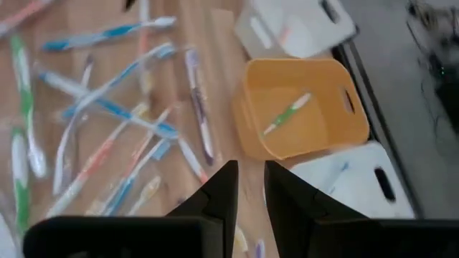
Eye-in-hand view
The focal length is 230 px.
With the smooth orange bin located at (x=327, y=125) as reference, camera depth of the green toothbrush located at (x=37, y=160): closer.
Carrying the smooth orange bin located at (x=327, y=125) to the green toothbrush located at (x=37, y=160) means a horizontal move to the left in the frame.
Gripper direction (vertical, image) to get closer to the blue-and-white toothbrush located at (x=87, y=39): up.
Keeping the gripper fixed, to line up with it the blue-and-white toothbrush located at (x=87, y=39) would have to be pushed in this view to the right.
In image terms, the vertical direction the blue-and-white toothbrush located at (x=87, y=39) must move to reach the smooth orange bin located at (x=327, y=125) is down.
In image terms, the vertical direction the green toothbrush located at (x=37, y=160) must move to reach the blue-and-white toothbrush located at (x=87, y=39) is up.
